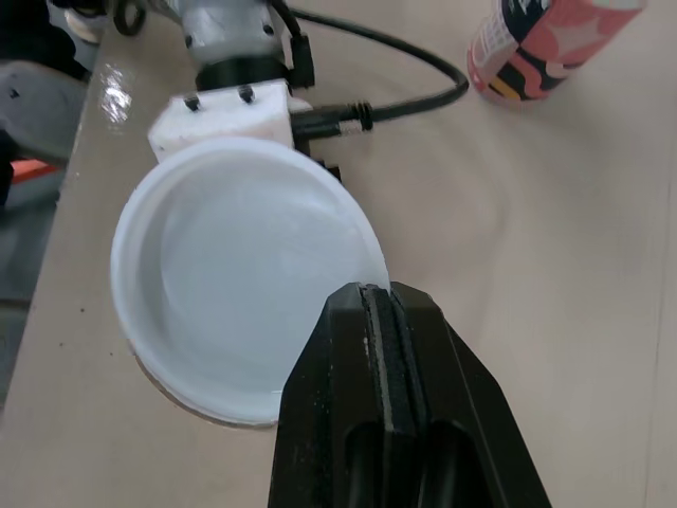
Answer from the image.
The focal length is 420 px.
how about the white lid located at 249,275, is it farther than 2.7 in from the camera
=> Yes.
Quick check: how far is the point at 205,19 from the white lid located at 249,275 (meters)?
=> 0.135
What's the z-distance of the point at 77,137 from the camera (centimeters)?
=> 24.3
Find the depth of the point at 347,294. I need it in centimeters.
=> 8.9
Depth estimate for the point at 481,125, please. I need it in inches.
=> 10.6
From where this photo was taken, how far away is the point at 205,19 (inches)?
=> 7.1
